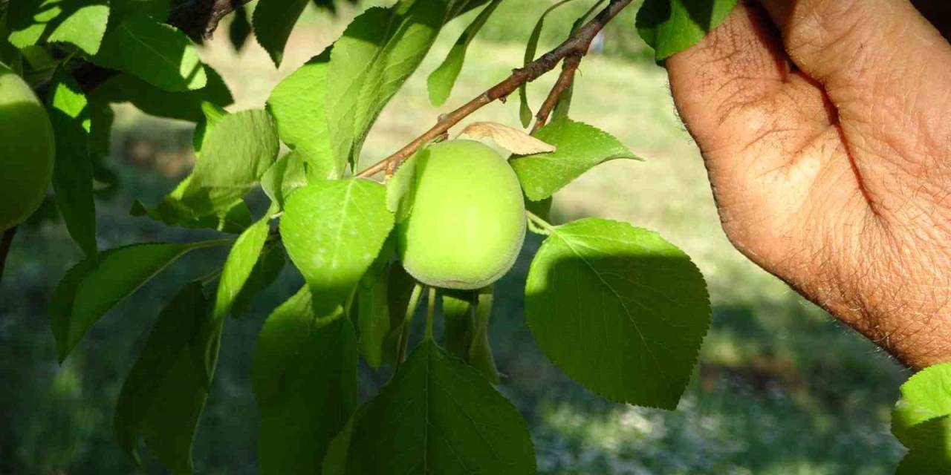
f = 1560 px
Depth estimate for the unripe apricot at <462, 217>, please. roughly 41.4 centimeters
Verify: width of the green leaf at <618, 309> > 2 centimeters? yes
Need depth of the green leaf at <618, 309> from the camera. roughly 42.0 centimeters
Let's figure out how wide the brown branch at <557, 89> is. roughly 0.4 centimeters
